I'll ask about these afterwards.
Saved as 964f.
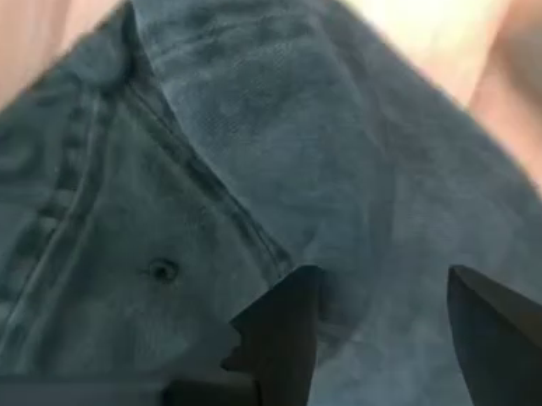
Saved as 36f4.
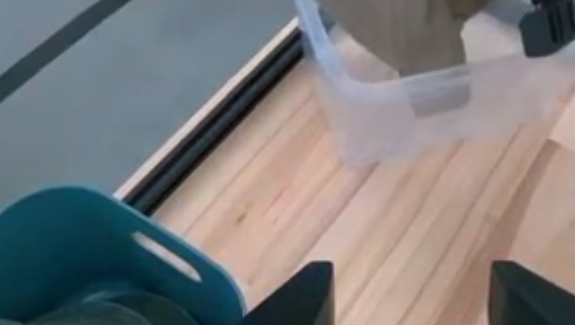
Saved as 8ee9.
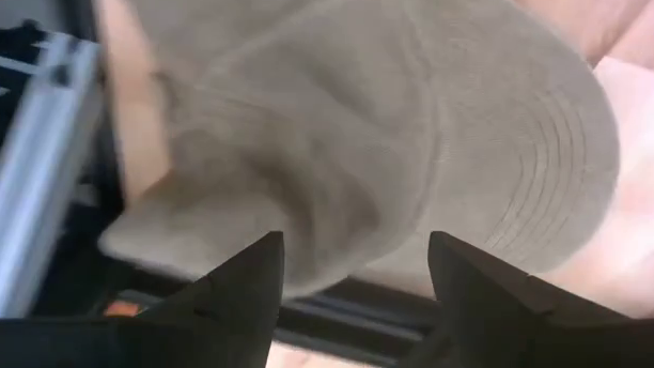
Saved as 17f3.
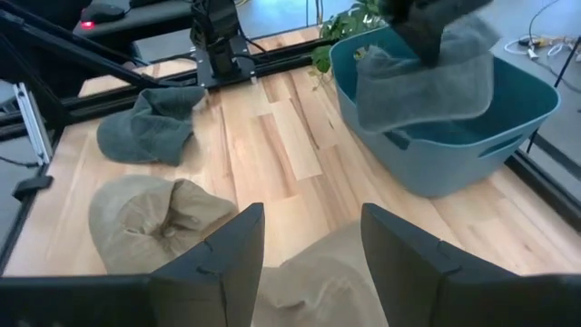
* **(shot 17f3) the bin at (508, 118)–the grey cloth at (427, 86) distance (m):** 0.193
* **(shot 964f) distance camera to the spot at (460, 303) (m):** 0.089
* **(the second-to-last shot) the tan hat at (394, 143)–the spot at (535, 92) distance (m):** 0.058
